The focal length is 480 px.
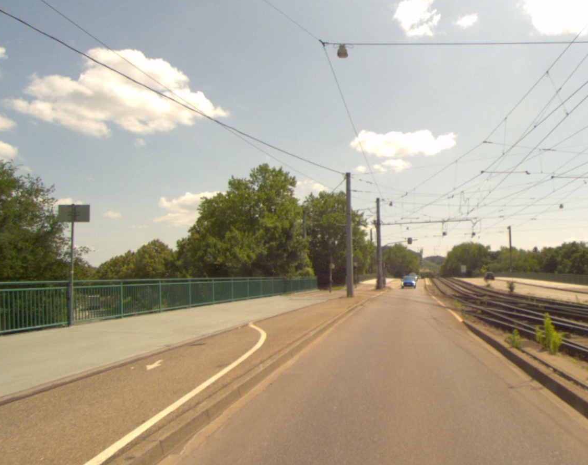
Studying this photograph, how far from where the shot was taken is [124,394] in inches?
275

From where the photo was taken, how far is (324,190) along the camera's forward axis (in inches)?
3004

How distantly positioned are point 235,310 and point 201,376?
14.2 metres

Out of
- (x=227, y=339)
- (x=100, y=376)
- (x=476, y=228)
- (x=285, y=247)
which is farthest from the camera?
(x=476, y=228)

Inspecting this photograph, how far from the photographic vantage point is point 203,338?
13316mm

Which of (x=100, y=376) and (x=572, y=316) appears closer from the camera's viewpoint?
(x=100, y=376)

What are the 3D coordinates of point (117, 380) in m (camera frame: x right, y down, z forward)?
(-2.75, 2.44, 8.32)

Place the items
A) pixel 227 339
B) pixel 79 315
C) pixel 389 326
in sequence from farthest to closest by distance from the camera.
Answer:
pixel 79 315
pixel 389 326
pixel 227 339

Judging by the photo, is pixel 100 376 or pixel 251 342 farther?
pixel 251 342

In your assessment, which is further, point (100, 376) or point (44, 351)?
point (44, 351)

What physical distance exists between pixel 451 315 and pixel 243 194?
41.2m

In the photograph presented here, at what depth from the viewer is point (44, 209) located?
4369 cm

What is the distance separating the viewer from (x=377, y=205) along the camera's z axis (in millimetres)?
53456

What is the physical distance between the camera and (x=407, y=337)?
12.1 m

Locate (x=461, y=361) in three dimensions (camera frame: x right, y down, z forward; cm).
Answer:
(319, 241, 833)

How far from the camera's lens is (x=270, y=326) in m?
15.5

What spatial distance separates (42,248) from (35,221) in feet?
11.8

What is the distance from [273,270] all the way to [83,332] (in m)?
22.0

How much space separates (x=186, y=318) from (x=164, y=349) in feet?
23.0

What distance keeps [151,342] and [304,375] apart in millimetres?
5885

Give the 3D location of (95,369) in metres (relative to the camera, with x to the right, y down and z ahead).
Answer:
(-3.47, 2.53, 9.39)

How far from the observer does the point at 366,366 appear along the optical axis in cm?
834

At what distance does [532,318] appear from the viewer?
15.3 metres
